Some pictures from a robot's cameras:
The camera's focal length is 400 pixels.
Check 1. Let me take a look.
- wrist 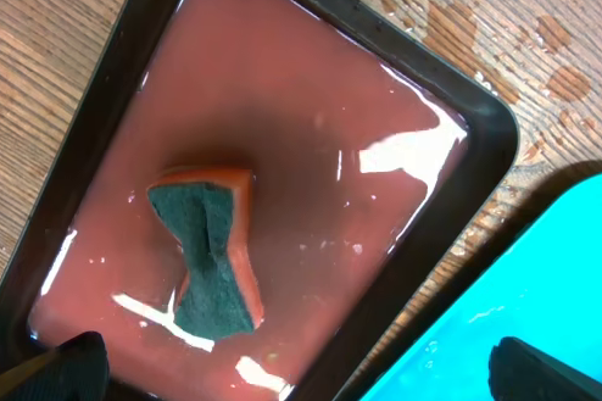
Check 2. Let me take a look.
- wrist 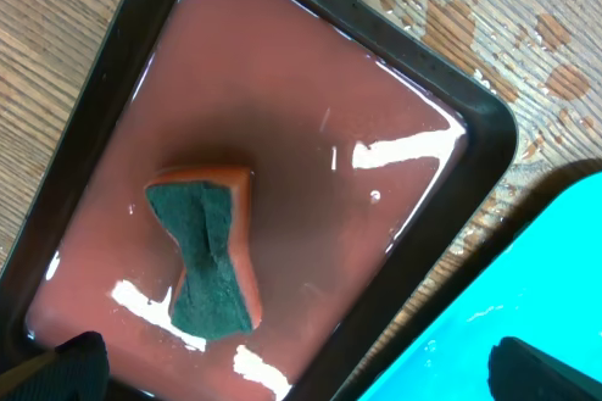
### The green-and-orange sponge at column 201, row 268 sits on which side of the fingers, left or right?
Left

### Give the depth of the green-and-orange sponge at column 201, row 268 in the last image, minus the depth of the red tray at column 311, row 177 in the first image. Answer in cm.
-6 cm

